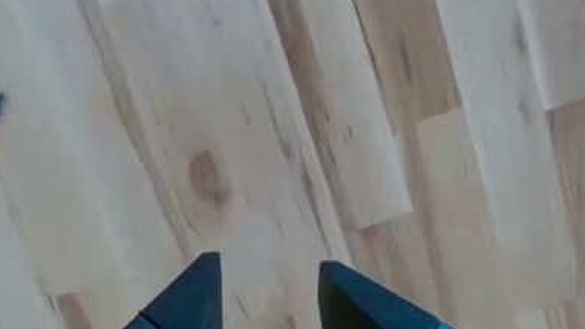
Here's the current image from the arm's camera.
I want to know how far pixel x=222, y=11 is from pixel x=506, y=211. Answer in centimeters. around 20.3cm
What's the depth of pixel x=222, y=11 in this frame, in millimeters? around 274mm
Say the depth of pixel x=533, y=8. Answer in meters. around 0.298m
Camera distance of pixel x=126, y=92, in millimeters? around 272mm
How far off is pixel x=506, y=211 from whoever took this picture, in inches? around 12.3in
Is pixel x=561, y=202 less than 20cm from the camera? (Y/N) N
